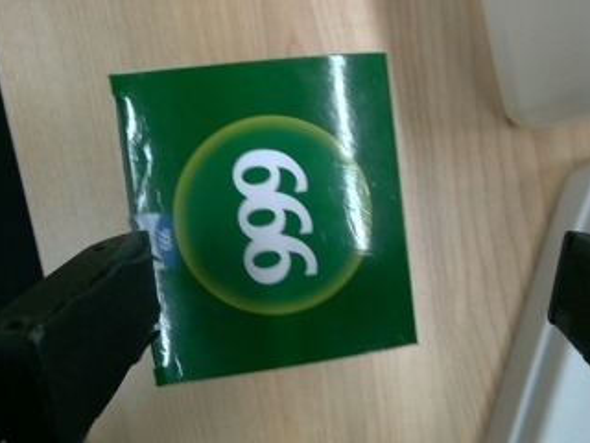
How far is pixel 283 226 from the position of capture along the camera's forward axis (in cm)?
11.0

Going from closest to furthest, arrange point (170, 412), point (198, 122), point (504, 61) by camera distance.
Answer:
point (198, 122)
point (504, 61)
point (170, 412)

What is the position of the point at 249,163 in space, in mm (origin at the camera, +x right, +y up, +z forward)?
(-12, 16, 109)

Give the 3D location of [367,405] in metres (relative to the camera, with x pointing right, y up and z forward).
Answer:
(0.036, -0.089, 0.192)

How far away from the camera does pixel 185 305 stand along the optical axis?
0.111 m

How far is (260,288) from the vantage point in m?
0.111

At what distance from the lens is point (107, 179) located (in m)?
0.181

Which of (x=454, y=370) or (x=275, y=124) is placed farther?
(x=454, y=370)

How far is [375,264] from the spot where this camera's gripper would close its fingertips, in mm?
9

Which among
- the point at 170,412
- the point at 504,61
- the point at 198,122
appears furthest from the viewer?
the point at 170,412

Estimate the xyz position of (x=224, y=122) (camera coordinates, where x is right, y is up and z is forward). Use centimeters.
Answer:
(-1.9, 2.6, 10.9)

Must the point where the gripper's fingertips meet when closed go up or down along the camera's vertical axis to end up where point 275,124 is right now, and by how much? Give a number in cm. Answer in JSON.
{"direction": "up", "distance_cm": 3.3}

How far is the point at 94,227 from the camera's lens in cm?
18.2

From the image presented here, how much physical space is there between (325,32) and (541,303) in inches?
6.64

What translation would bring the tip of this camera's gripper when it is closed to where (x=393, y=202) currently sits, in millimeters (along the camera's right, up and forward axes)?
(12, 12, 1)

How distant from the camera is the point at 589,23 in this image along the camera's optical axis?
119 mm

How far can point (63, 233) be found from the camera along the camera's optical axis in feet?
0.595

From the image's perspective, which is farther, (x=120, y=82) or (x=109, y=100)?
(x=109, y=100)

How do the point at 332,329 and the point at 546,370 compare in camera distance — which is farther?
the point at 546,370

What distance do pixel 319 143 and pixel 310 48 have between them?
93mm

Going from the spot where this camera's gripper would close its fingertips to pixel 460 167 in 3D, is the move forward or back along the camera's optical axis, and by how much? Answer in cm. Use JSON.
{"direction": "forward", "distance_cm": 7.7}

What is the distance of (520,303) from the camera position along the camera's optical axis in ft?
0.636

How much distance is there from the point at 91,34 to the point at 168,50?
3.3 centimetres

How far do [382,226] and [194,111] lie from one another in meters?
0.060

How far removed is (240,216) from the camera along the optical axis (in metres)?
0.110

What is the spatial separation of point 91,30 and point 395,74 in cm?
13.6

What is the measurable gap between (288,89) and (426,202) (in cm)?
10.6
